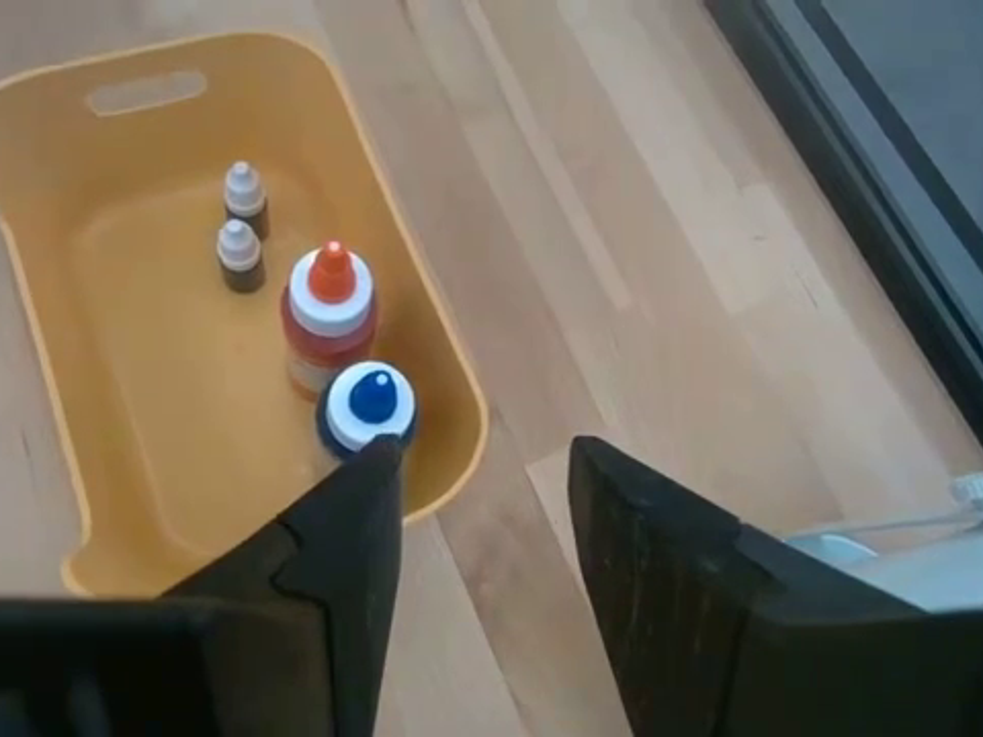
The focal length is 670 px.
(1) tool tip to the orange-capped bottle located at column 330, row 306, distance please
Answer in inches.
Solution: 4.9 in
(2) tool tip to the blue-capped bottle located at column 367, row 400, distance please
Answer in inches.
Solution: 4.0 in
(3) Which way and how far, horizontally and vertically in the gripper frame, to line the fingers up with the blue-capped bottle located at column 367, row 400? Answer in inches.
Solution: 1.1 in to the left; 1.0 in down
